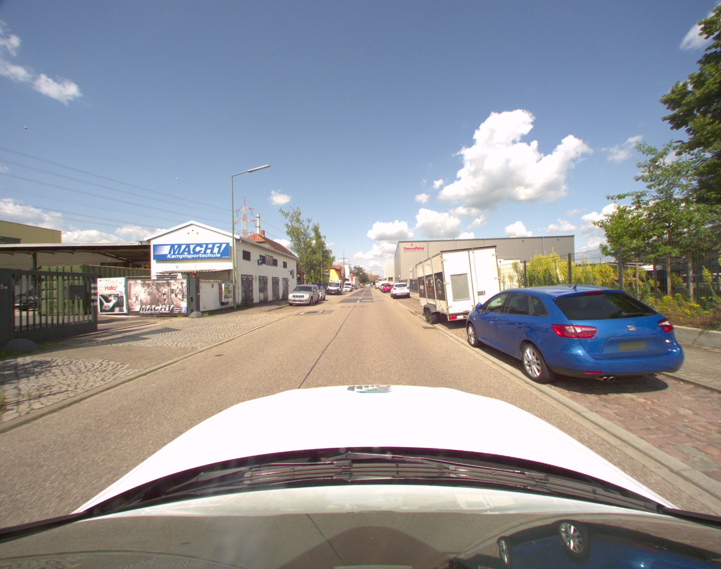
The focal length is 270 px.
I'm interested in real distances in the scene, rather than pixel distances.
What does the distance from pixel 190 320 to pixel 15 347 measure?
601cm

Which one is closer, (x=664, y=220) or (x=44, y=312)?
(x=44, y=312)

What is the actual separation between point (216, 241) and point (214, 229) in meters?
0.78

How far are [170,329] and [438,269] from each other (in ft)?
33.2

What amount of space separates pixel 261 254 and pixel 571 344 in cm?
2139

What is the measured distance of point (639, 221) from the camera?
8.41 metres

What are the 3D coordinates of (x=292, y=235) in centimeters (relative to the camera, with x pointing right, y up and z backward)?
(-1090, 696, -4026)

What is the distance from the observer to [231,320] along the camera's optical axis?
42.2 feet

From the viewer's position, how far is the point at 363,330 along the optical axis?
9.28 metres

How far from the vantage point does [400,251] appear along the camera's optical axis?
5877cm

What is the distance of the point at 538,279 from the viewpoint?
1486cm

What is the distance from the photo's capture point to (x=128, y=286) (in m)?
13.7

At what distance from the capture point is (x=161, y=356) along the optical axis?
6.52 meters

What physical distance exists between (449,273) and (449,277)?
5.3 inches

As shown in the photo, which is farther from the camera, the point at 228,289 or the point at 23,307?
the point at 228,289

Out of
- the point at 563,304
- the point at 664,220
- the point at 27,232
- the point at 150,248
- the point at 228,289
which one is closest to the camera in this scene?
the point at 563,304

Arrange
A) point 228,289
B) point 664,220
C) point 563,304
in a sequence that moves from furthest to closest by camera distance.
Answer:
point 228,289 > point 664,220 > point 563,304

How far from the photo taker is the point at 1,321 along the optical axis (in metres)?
6.30

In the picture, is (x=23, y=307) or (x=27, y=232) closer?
(x=23, y=307)

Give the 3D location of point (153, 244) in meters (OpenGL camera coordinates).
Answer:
(-13.75, 2.48, -17.46)

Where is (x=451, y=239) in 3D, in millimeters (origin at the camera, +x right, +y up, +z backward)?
(18453, 9139, -57707)

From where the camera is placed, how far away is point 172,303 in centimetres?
1343

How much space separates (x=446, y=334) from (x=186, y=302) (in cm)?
1232
